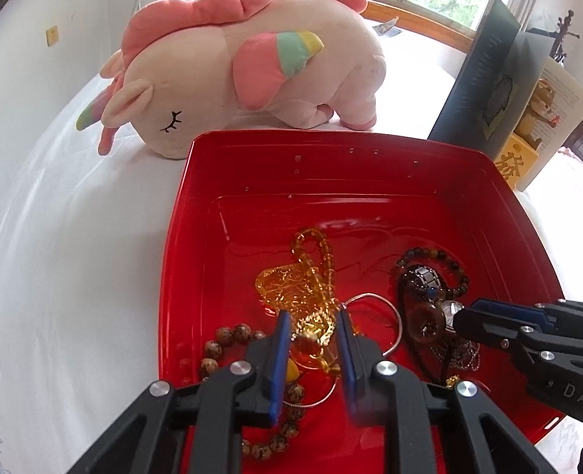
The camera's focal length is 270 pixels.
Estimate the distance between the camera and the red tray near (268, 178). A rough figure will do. 0.21 meters
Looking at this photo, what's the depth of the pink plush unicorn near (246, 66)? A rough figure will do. 0.17 meters
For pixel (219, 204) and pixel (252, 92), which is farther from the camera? Pixel (219, 204)
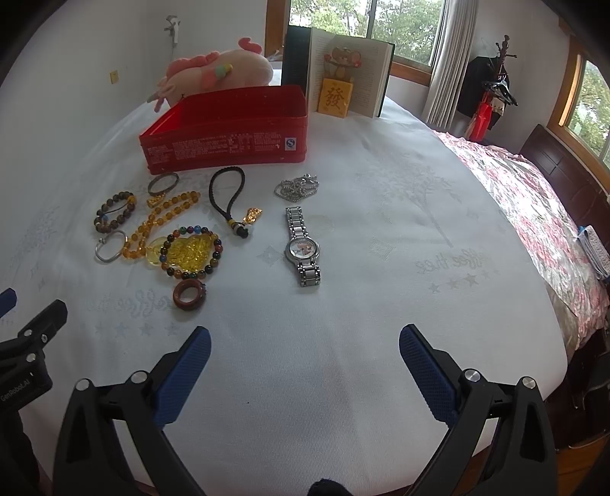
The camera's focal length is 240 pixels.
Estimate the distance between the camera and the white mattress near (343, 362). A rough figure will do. 0.16 meters
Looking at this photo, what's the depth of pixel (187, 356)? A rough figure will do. 0.08 meters
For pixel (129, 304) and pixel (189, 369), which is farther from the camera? Pixel (129, 304)
